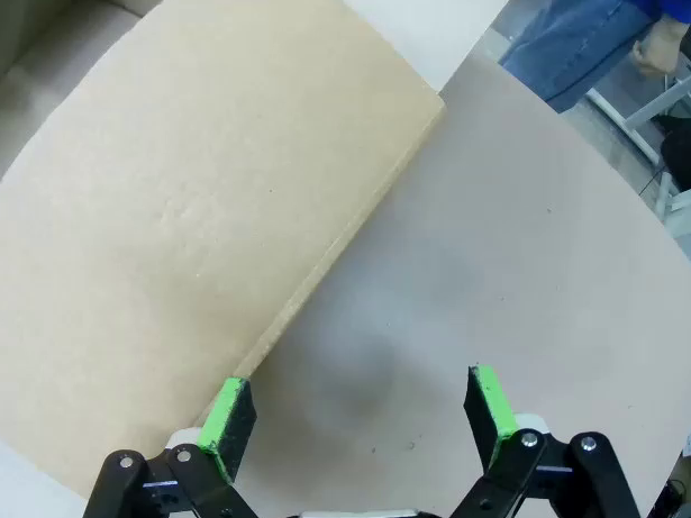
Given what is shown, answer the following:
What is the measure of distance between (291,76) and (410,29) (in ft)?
0.266

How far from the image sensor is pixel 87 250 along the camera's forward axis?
121 millimetres

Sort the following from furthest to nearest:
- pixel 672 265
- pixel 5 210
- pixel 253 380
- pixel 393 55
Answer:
pixel 672 265 → pixel 253 380 → pixel 393 55 → pixel 5 210

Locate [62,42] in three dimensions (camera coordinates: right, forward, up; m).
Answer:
(-0.251, 0.264, 0.194)

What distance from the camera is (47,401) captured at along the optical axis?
116 mm

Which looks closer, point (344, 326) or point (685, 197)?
point (344, 326)

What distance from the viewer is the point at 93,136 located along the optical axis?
12.0 cm

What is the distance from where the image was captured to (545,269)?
0.938 feet

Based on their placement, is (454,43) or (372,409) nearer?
(454,43)

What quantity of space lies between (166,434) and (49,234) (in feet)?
0.279

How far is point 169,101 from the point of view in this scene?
129 mm

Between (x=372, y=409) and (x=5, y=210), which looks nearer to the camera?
(x=5, y=210)

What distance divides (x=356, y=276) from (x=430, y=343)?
0.067 m

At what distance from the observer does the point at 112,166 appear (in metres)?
0.124

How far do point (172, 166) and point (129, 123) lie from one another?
0.076ft

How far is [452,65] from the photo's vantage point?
7.29 inches

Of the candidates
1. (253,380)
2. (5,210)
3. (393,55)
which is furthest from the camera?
(253,380)

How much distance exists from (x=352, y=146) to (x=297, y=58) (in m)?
0.041

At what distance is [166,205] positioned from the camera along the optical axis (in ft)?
0.431

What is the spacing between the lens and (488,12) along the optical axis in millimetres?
184

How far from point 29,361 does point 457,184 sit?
0.911 feet

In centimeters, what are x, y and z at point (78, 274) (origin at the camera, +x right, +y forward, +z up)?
(-9.3, 12.0, -0.5)

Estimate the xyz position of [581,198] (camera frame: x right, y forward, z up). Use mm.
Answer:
(200, 303, 52)
